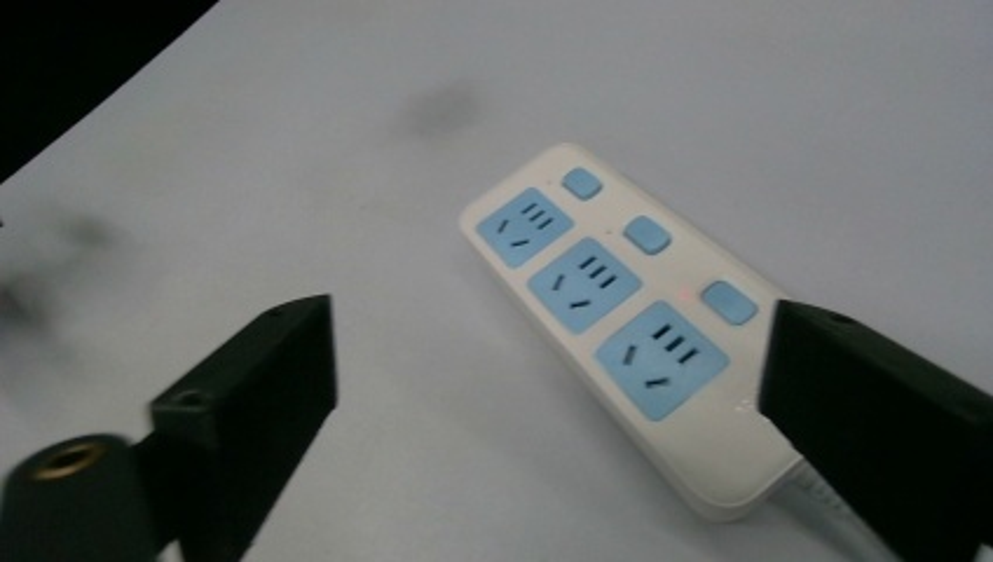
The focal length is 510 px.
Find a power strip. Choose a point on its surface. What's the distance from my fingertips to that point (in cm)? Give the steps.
Where the fingertips would meet: pixel (536, 310), depth ≈ 11.2 cm
Power strip: pixel (647, 303), depth ≈ 18.6 cm
Ahead = object depth - fingertip depth = 18.6 - 11.2 = 7.4 cm
Right of the fingertips ≈ 4.7 cm
Down from the fingertips ≈ 0.2 cm
Distance = √(ahead² + right² + down²) = √(7.4² + 4.7² + 0.2²) = 8.8 cm
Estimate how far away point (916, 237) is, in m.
0.199
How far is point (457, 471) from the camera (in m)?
0.204
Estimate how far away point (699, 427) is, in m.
0.158
